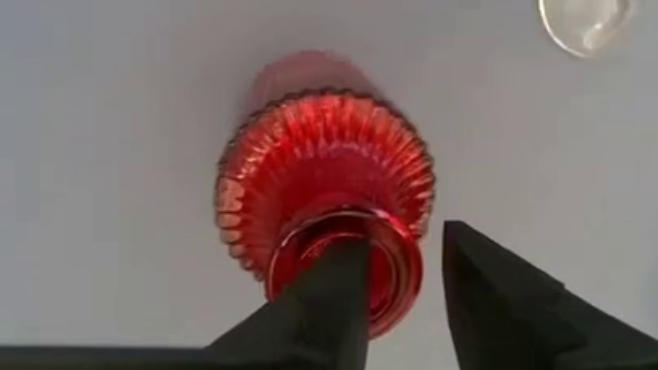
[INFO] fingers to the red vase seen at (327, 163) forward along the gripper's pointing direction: 3.4 cm
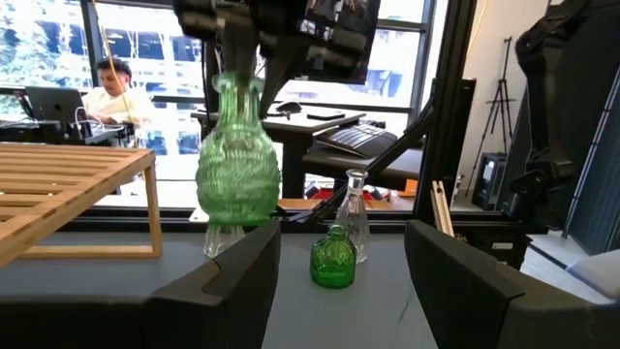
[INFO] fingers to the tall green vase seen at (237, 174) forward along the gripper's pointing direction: 14.7 cm
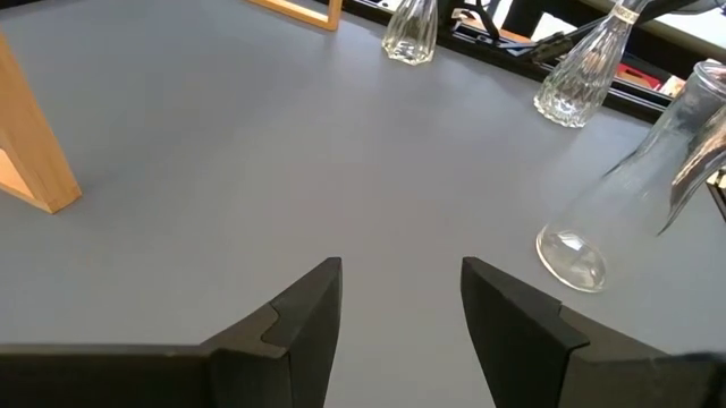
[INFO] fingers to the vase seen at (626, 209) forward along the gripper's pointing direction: 10.7 cm
